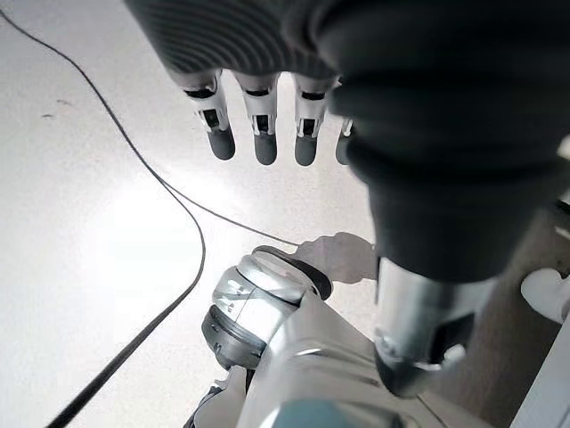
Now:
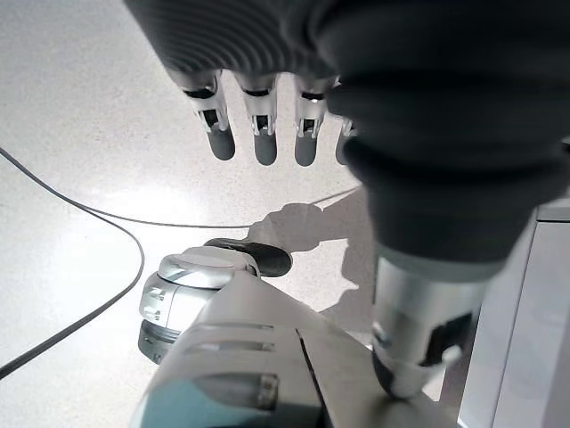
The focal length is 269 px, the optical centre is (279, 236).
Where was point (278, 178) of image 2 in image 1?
[342, 207]
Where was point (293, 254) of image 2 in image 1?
[334, 283]
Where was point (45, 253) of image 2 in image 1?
[118, 213]
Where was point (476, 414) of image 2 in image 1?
out of view
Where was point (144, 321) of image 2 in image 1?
[214, 307]
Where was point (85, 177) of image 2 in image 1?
[173, 158]
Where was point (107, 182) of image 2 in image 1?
[190, 167]
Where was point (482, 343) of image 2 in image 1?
out of view
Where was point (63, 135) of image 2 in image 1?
[168, 116]
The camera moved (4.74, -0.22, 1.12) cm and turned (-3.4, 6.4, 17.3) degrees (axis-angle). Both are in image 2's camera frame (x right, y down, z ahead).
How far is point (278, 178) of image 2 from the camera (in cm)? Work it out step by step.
Match in image 1: (342, 207)
Lens distortion: small
Without the rotation = (342, 207) rotated by (3.4, -6.4, -17.3) degrees = (298, 179)
Disparity in x = 298 - 278 = 20 px
Pixels from centre = 298 - 279 = 19 px
Depth = (focal length * move right - pixels from centre * move ahead) / disparity = (269 * 4.74 - 19 * 1.12) / 20 = (1275.06 - 21.28) / 20 = 1253.78 / 20 = 62.7 cm
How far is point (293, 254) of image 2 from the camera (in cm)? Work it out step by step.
Match in image 1: (334, 283)
Lens distortion: small
Without the rotation = (334, 283) rotated by (3.4, -6.4, -17.3) degrees = (312, 253)
Disparity in x = 312 - 293 = 19 px
Pixels from centre = 312 - 279 = 33 px
Depth = (focal length * move right - pixels from centre * move ahead) / disparity = (269 * 4.74 - 33 * 1.12) / 19 = (1275.06 - 36.96) / 19 = 1238.1 / 19 = 65.2 cm
